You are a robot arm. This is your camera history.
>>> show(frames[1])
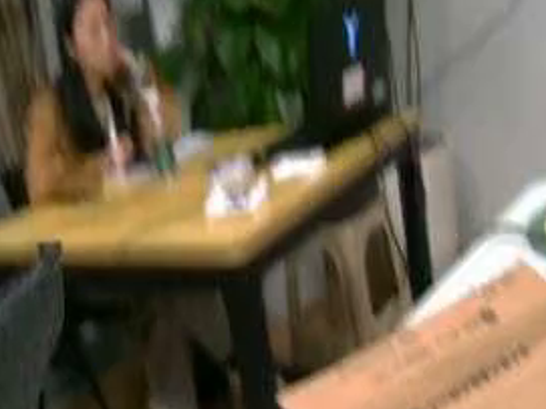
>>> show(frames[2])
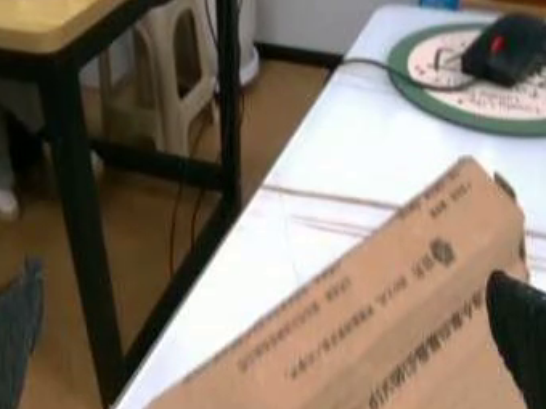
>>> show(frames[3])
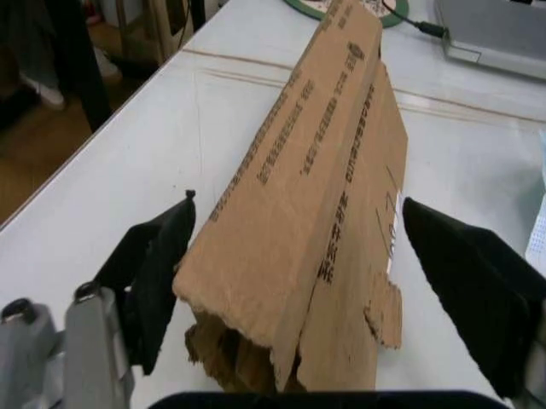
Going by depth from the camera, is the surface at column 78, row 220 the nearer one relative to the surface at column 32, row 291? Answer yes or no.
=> no
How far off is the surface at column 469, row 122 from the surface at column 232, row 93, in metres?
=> 0.24 m
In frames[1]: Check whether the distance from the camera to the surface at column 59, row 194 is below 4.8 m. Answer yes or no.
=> yes
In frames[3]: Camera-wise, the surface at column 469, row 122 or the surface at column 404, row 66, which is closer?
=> the surface at column 469, row 122
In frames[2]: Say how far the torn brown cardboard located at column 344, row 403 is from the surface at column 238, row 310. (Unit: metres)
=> 0.13 m
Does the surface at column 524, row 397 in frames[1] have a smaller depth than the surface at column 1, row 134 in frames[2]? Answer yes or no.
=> yes
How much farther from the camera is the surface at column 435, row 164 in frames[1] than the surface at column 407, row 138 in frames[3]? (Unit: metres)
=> 2.22 m
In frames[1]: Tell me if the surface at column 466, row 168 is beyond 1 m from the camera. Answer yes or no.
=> yes
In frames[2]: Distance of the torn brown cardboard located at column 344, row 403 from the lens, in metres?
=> 0.22 m
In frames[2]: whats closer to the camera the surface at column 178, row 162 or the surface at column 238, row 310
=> the surface at column 238, row 310
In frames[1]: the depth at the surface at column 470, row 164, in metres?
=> 2.78 m
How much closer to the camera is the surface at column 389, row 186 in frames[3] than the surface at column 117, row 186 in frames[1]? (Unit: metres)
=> 1.70 m
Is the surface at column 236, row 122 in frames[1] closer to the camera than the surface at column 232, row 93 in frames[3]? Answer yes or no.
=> no
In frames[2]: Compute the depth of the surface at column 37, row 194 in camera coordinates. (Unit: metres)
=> 1.89 m
